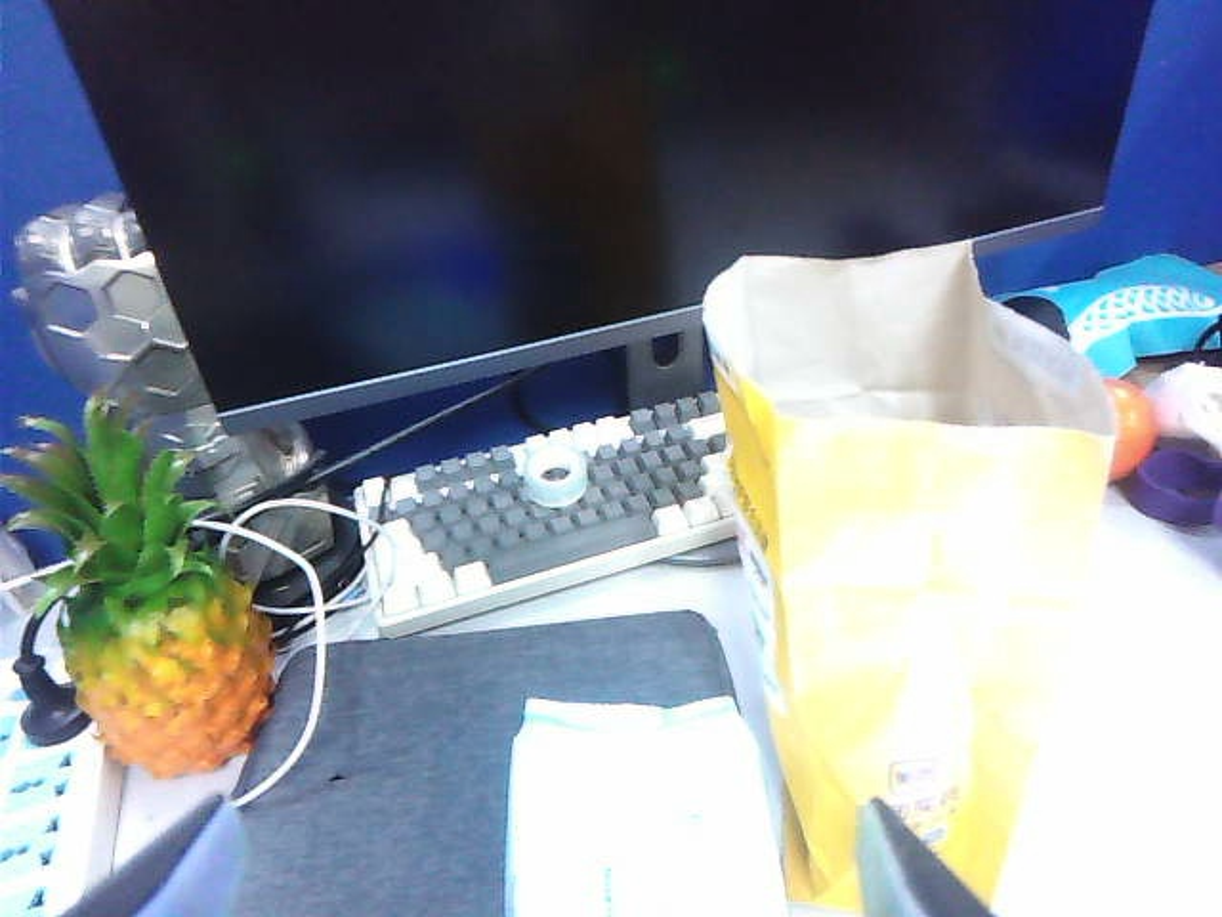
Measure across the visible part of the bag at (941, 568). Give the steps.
Real size ≈ 12.6 cm
Edges: (754, 596), (1089, 546)
Size in the image = √((1089 - 754)² + (596 - 546)²) = 339 px
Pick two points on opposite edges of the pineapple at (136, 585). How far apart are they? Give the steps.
Real size ≈ 20.7 cm
Edges: (61, 425), (220, 762)
Size in the image = √((220 - 61)² + (762 - 425)²) = 373 px
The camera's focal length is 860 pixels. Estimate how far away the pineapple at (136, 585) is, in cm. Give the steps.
Distance from the camera = focal length · real size / size in the image = 860 · 20.7 / 373 = 47.7 cm
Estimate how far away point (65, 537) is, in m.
0.430
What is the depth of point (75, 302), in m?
0.487
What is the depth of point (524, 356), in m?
0.532
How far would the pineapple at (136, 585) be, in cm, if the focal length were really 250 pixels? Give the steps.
Distance from the camera = focal length · real size / size in the image = 250 · 20.7 / 373 = 13.9 cm
